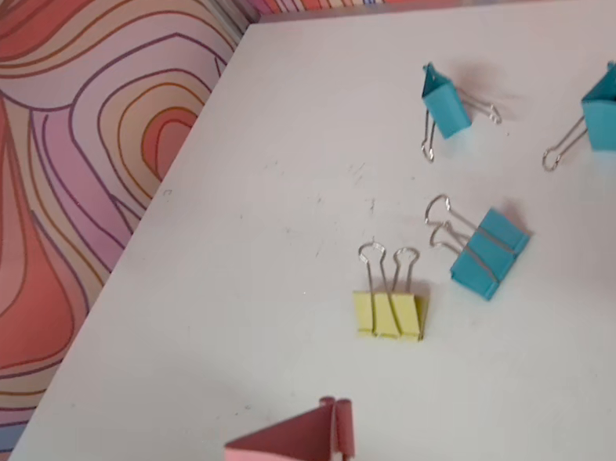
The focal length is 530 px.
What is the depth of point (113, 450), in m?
0.483
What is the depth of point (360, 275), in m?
0.432
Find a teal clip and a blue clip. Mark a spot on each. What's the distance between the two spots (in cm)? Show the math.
Teal clip: at (448, 103), depth ≈ 42.1 cm
Blue clip: at (495, 243), depth ≈ 36.7 cm
Offset across the image ≈ 10.7 cm
Depth offset = 42.1 − 36.7 = 5.4 cm
Total distance = √(offset across the image² + depth offset²) = √(10.7² + 5.4²) = 12.0 cm
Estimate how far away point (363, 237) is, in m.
0.447
